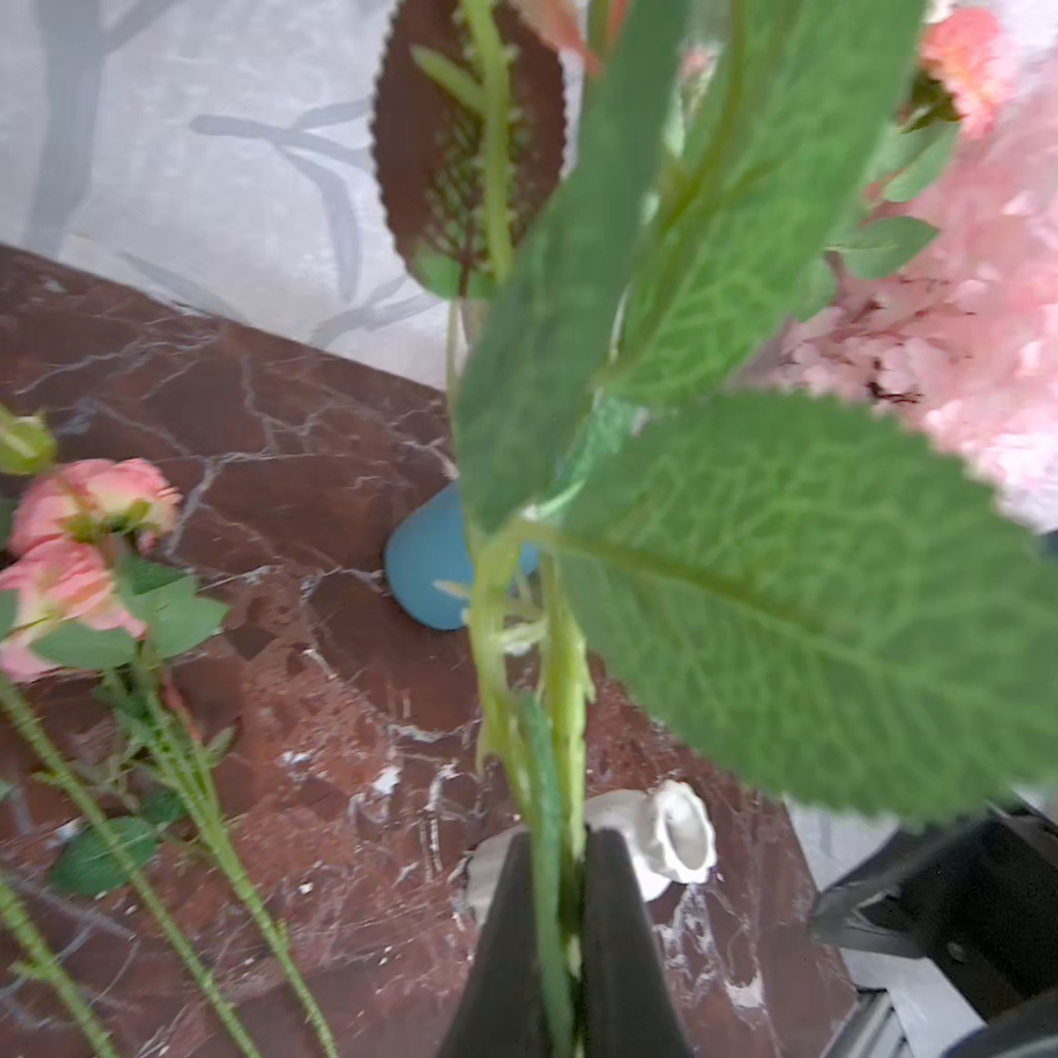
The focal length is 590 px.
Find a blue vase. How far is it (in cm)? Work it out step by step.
Location: (425, 548)
Edge pixels: (419, 508), (439, 630)
Span in pixels = sqrt((439 - 419)^2 + (630 - 508)^2) = 124 px
Actual span: about 9.6 cm
Distance = focal length * actual span / span in pixels = 590 * 9.6 / 124 = 45.7 cm
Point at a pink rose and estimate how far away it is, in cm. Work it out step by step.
Location: (95, 497)
Edge pixels: (90, 459), (95, 540)
Span in pixels = sqrt((95 - 90)^2 + (540 - 459)^2) = 81 px
Actual span: about 4.2 cm
Distance = focal length * actual span / span in pixels = 590 * 4.2 / 81 = 30.6 cm
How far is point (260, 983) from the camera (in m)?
0.319
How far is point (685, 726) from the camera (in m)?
0.066
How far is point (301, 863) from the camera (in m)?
0.359
